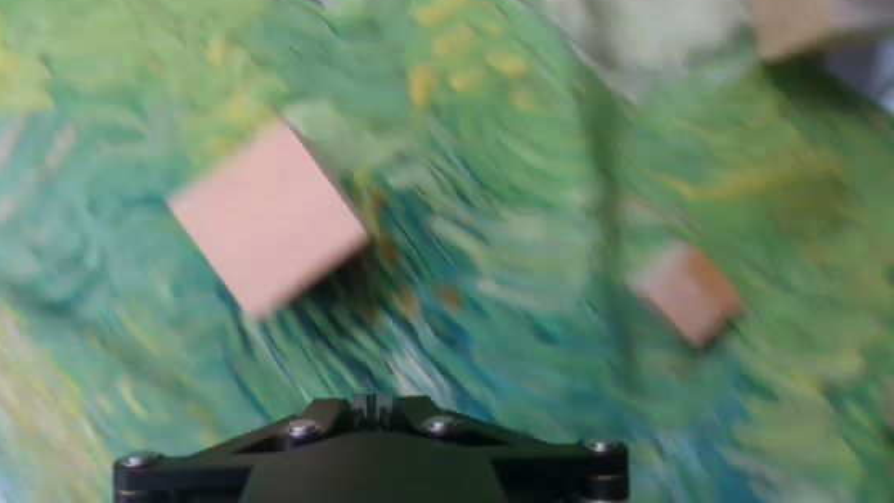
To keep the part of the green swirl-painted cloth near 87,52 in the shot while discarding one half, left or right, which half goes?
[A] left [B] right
B
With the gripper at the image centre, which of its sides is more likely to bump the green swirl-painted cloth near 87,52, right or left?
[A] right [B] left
B
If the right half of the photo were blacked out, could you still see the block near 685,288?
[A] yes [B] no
B
